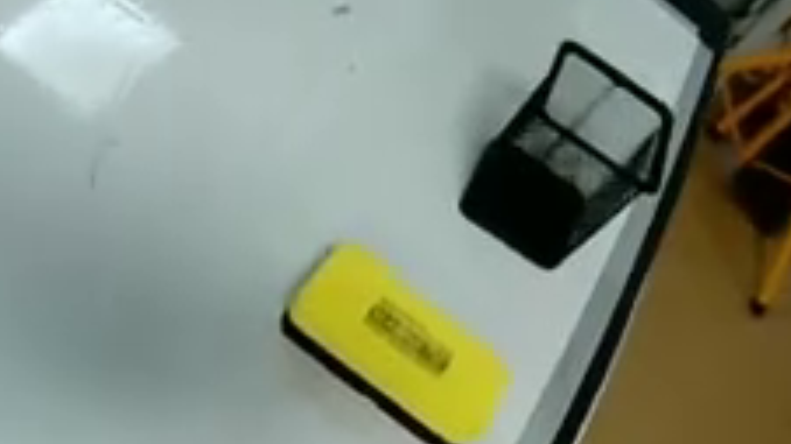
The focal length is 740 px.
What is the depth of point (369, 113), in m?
0.45
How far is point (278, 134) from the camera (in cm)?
41.5
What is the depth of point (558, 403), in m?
0.40
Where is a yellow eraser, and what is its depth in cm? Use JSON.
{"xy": [362, 323], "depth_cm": 34.8}
